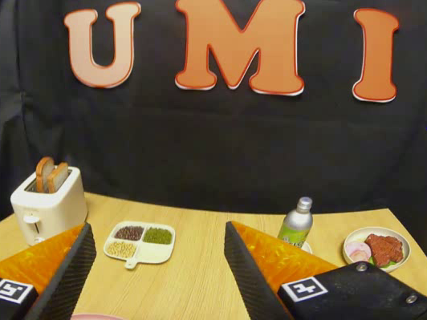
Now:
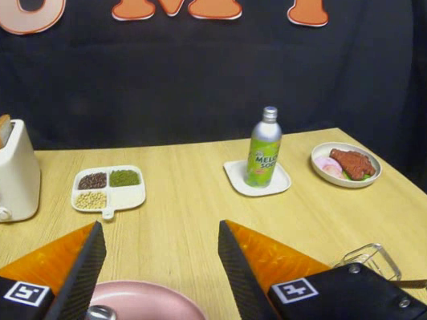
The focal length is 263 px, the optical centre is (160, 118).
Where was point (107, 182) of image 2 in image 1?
[142, 236]
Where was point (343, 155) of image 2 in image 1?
[378, 242]
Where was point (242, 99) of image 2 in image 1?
[295, 176]
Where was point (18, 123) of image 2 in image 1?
[75, 171]
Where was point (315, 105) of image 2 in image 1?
[373, 183]
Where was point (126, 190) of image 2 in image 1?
[155, 247]
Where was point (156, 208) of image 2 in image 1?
[175, 268]
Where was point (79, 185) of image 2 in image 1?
[116, 234]
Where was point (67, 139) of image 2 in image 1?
[122, 187]
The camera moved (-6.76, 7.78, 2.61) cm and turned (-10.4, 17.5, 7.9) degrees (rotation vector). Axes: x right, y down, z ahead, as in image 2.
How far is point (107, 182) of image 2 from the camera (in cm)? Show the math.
Match in image 1: (142, 236)
Lens distortion: too large to triangulate
Depth by eye ~ 54.9 cm
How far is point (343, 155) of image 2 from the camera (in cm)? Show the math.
Match in image 1: (378, 242)
Lens distortion: too large to triangulate
Depth by eye ~ 53.4 cm
